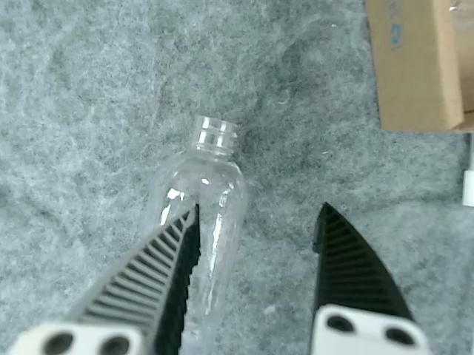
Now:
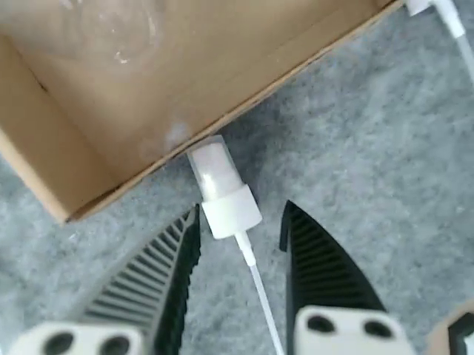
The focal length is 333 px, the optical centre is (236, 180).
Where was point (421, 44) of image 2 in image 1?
out of view
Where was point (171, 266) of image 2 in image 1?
on the gripper
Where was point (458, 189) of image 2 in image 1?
out of view
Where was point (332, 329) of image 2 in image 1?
on the gripper
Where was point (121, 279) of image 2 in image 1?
on the gripper
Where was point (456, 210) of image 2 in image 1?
out of view
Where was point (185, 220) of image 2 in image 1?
on the gripper
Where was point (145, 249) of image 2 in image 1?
on the gripper
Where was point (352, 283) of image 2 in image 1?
on the gripper
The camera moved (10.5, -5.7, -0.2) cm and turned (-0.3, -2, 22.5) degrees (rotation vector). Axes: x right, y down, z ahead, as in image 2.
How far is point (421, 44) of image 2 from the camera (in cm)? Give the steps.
Match in image 1: out of view, so can't triangulate
Depth ≈ 13.9 cm
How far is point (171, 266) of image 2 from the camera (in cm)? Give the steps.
Match in image 1: it moves with the camera, so can't triangulate
Depth ≈ 9.8 cm
